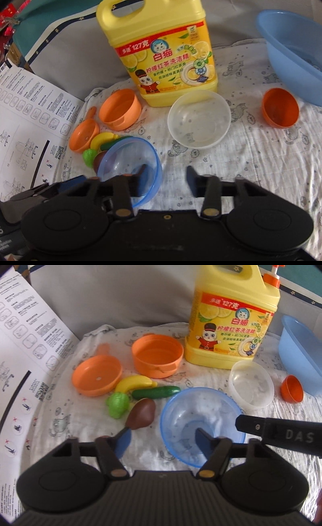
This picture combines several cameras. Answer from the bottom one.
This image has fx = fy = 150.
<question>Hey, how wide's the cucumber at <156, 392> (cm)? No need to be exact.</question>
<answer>2 cm</answer>
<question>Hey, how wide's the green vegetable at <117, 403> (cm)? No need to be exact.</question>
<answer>3 cm</answer>
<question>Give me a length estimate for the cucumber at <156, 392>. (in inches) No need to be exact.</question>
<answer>3 in</answer>
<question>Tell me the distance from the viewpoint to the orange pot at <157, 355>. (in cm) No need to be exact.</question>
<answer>28 cm</answer>
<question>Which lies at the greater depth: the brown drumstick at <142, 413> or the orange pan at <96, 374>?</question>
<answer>the orange pan</answer>
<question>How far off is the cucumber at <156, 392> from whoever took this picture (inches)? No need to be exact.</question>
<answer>9 in</answer>
